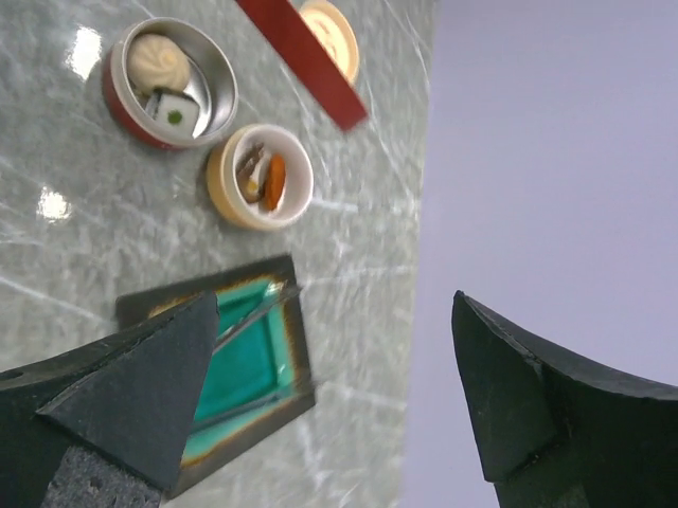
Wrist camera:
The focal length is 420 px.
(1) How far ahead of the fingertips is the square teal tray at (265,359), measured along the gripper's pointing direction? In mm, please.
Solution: 139 mm
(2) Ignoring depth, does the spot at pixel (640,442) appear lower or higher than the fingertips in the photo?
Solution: Lower
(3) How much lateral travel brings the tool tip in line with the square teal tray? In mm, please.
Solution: Left 94 mm
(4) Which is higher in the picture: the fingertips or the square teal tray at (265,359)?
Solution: The fingertips
